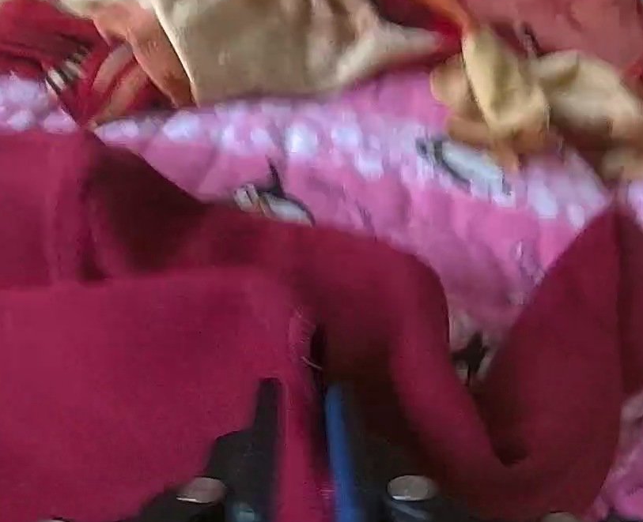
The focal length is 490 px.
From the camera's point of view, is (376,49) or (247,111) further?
(376,49)

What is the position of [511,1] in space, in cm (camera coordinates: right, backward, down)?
(26.9, -57.6, -36.1)

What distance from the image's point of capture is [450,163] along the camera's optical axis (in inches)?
9.69

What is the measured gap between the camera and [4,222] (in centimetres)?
16.8

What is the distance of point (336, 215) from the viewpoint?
21.1cm

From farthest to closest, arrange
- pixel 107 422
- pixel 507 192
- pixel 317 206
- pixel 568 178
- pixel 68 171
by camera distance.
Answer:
pixel 568 178, pixel 507 192, pixel 317 206, pixel 68 171, pixel 107 422

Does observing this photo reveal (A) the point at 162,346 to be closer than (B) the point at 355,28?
Yes

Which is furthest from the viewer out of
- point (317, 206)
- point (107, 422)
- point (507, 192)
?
point (507, 192)

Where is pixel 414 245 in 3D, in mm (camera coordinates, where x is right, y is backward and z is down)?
(41, -214, -7)

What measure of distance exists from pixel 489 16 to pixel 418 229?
53.5 cm

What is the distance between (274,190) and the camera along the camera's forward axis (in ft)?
0.70

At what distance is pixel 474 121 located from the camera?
281 mm

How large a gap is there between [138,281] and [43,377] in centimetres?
4.6

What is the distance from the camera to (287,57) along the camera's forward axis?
0.897 feet

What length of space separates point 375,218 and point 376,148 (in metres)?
0.05

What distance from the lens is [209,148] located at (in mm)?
226

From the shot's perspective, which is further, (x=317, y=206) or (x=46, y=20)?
(x=46, y=20)

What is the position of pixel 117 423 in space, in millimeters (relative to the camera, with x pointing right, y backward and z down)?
(-61, -132, 49)

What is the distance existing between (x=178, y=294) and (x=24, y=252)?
7.4 centimetres

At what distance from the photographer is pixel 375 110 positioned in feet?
0.93

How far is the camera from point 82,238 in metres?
0.16

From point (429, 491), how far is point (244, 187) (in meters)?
0.16

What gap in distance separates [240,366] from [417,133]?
18.2cm
